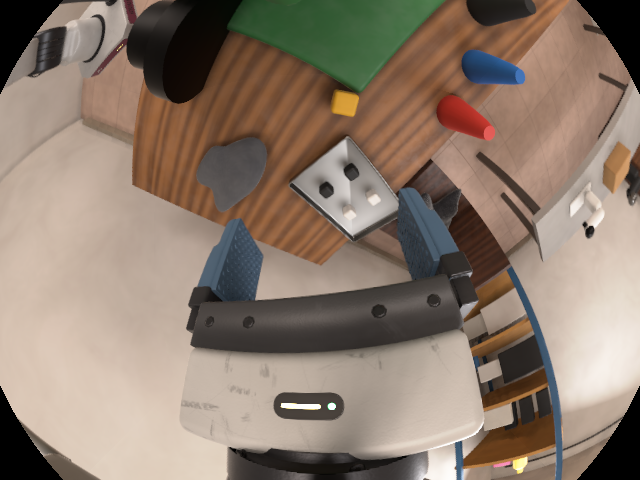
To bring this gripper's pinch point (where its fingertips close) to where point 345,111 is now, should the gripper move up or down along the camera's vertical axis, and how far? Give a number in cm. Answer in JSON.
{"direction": "up", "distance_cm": 27.6}

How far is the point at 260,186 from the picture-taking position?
61.1cm

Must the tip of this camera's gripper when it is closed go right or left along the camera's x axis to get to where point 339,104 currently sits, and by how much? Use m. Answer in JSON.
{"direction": "right", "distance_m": 0.041}

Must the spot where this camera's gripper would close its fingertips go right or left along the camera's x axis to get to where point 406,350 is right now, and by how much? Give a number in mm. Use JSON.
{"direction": "right", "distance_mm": 22}

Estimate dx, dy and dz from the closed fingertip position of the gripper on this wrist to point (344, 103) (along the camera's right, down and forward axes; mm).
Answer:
(52, -289, 263)

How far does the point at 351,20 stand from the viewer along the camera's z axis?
267mm

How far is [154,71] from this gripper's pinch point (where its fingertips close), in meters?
0.396

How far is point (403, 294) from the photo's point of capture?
0.202 feet

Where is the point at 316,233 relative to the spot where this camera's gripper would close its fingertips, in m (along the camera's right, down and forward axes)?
(-0.014, -0.015, 0.624)

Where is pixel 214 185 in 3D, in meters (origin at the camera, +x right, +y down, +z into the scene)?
(-0.326, -0.169, 0.585)

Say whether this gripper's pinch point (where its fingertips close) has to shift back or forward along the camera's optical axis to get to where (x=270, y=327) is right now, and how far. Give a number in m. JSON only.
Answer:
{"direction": "back", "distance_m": 0.068}

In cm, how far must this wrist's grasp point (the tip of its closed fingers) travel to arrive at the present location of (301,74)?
45.5

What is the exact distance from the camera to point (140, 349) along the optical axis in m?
0.561

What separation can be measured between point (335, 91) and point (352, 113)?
64 mm

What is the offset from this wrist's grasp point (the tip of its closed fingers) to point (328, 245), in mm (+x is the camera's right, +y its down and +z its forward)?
(31, 29, 670)

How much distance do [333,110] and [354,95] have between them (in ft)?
0.193

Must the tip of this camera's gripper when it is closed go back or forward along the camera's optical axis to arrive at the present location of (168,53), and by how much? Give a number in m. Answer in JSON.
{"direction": "forward", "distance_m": 0.047}

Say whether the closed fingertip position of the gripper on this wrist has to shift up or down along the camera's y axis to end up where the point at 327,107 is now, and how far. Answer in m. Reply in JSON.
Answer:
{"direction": "up", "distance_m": 0.314}

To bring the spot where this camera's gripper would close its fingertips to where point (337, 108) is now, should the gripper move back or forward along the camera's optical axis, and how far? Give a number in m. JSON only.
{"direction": "forward", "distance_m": 0.272}

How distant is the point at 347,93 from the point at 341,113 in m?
0.049
